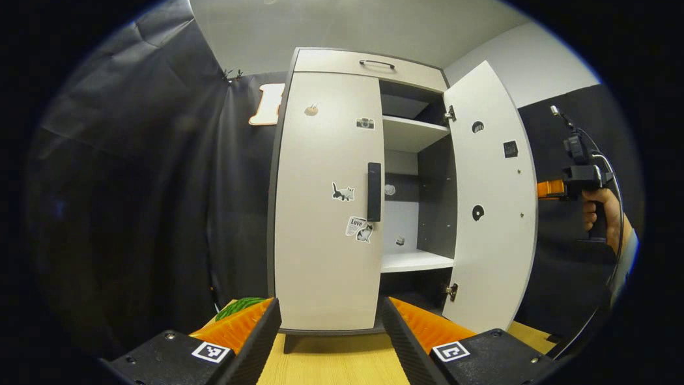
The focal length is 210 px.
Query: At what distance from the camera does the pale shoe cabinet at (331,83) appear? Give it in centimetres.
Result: Approximately 50.1 cm.
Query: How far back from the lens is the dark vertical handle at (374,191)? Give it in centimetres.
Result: Approximately 43.5 cm.
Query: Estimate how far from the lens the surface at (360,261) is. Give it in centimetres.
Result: Approximately 45.1 cm.
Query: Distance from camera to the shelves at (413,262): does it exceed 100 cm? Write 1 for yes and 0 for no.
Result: 0
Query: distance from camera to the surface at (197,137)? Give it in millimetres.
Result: Approximately 676 mm.
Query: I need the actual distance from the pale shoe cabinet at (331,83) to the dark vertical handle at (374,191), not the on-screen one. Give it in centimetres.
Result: Approximately 35.7 cm.
